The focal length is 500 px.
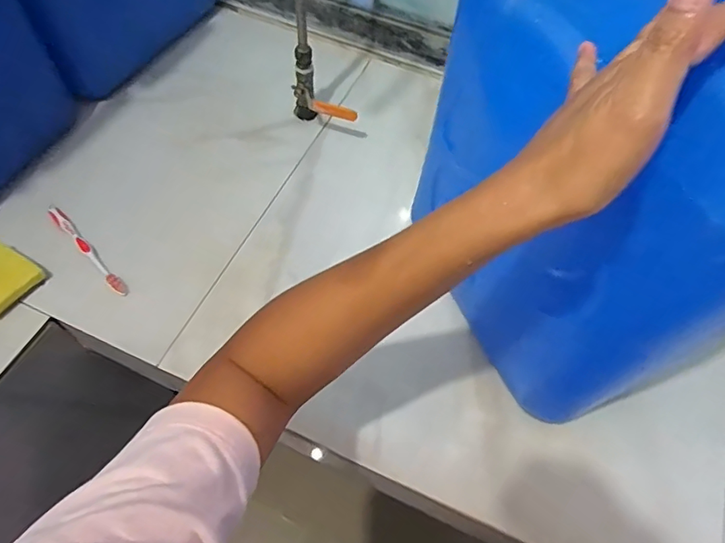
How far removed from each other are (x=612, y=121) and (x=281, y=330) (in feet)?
0.696

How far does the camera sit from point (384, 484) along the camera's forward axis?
1.712ft

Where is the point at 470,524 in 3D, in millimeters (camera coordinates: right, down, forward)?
(109, 256, 508)

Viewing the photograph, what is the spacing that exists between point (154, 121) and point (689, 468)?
806 millimetres

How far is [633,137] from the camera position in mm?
208

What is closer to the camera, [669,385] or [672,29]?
[672,29]

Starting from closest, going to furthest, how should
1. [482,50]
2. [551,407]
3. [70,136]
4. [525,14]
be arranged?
[525,14] → [482,50] → [551,407] → [70,136]

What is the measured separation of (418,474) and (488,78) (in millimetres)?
386

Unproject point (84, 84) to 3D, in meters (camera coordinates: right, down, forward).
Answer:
(-0.391, -0.263, 0.707)

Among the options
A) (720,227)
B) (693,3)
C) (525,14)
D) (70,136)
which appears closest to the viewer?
(693,3)

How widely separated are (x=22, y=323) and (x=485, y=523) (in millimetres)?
549

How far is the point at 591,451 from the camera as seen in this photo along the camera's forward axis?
1.742 feet

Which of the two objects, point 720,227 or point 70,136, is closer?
point 720,227

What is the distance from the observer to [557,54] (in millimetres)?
345

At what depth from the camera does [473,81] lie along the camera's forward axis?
1.342ft

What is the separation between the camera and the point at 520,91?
37.0cm

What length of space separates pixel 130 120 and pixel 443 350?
0.559m

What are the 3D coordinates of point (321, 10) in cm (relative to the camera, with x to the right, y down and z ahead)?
(-6.5, -41.5, 80.0)

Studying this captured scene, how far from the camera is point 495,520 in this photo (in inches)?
19.77

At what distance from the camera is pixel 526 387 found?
529 mm

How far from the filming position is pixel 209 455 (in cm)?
26.5

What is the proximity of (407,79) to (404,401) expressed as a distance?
1.782 feet

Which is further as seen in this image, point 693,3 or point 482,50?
point 482,50
